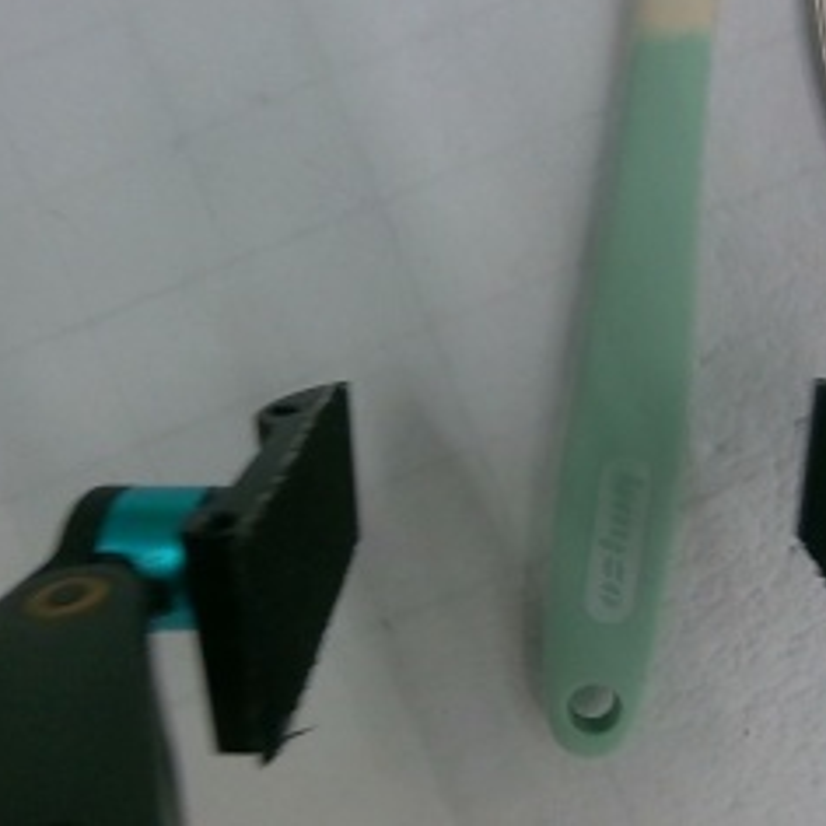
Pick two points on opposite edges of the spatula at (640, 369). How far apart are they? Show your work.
Physical size ≈ 1.8 cm
Opposite edges: (569, 361), (691, 375)
Size in pixels = sqrt((691 - 569)^2 + (375 - 361)^2) = 123 px
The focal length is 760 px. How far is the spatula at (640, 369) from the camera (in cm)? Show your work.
Distance from the camera = focal length * physical size / size in pixels = 760 * 1.8 / 123 = 11.1 cm
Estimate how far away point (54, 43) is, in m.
0.11
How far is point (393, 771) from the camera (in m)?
0.12
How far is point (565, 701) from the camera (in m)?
0.12
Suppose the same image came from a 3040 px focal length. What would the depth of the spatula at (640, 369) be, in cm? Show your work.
Distance from the camera = focal length * physical size / size in pixels = 3040 * 1.8 / 123 = 44.5 cm
